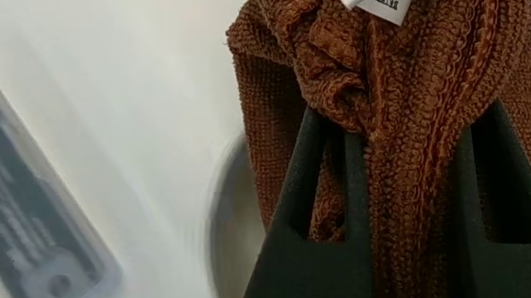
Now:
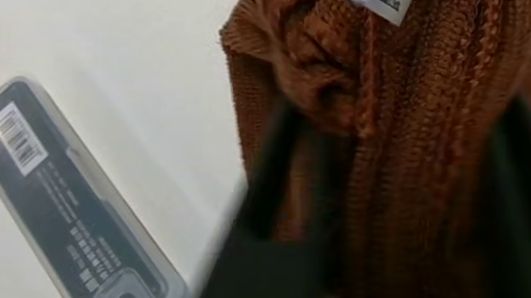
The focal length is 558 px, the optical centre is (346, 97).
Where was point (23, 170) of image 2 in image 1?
out of view
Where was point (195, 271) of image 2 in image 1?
[132, 257]
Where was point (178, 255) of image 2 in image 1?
[115, 240]
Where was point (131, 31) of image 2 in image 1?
[77, 3]
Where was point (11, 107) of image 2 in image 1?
out of view
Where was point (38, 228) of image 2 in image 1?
out of view
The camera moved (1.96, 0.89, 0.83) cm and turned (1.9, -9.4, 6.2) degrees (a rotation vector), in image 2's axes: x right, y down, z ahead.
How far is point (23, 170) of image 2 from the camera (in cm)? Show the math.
Same point in image 1: out of view, so can't triangulate
Estimated depth ≈ 23.3 cm
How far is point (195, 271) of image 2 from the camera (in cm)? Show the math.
Same point in image 1: (132, 257)
Lens distortion: small
With the camera's turn undone = (132, 257) rotated by (-1.9, 9.4, -6.2) degrees = (248, 286)
Parallax in x = 248 - 195 = 53 px
Pixels from centre = 248 - 346 = -98 px
Depth = (focal length * move right - pixels from centre * move ahead) / parallax = (558 * 1.96 - (-98) * 0.83) / 53 = (1093.68 - (-81.34)) / 53 = 1175.02 / 53 = 22.2 cm
